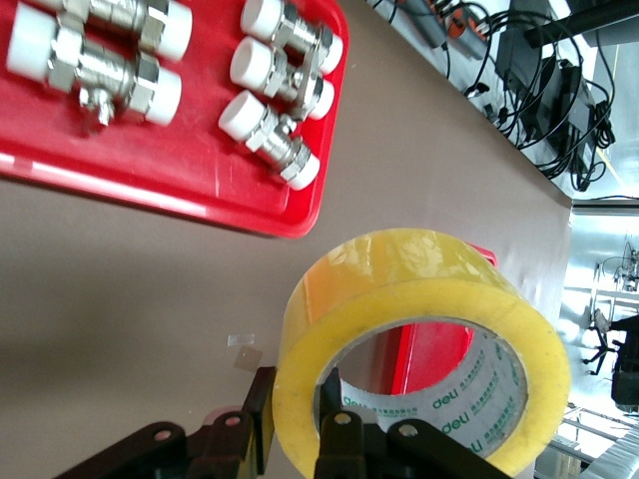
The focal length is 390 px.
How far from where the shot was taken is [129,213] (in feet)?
1.068

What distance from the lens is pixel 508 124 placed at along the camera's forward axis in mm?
842

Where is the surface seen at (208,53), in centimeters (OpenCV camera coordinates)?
(-10.7, -17.8, 35.8)

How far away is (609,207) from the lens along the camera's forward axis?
121.4 cm

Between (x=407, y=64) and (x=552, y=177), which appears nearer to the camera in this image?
(x=407, y=64)

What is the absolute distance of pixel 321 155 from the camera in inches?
16.90

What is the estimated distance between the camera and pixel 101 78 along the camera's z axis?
268mm

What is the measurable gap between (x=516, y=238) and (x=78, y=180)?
0.889 metres

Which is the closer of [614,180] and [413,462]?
[413,462]

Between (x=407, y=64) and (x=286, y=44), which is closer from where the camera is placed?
(x=286, y=44)

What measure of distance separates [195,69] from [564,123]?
99.9cm

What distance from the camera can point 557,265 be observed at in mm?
1138

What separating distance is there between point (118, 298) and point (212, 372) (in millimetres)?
123

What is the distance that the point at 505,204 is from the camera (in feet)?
2.770

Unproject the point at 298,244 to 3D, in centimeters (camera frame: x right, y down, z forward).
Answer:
(-2.9, 0.1, 45.4)

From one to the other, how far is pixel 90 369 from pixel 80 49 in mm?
242

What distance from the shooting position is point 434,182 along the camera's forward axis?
642mm

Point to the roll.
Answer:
(420,328)
